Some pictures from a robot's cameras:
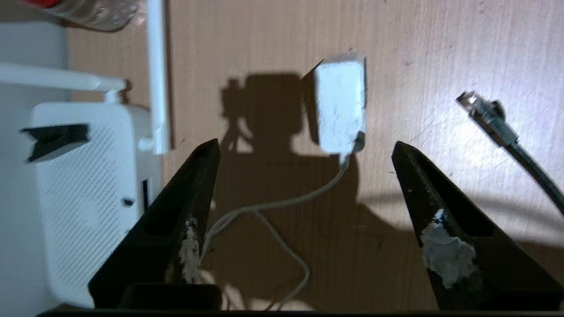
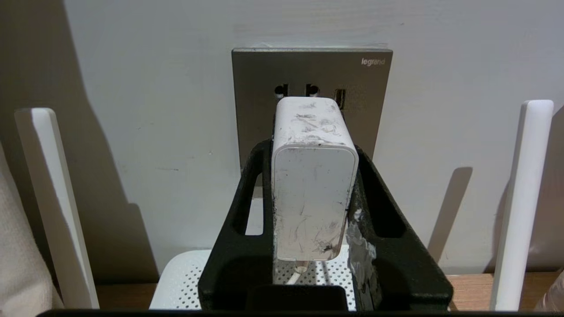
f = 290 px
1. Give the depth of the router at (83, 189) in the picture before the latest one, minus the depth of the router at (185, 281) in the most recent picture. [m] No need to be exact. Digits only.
0.07
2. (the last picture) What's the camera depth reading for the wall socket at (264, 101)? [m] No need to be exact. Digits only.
0.16
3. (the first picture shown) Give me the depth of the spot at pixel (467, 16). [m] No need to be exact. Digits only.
0.19
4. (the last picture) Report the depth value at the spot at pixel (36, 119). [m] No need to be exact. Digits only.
0.11
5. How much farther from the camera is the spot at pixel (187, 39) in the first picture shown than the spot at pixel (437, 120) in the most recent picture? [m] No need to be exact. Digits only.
0.07
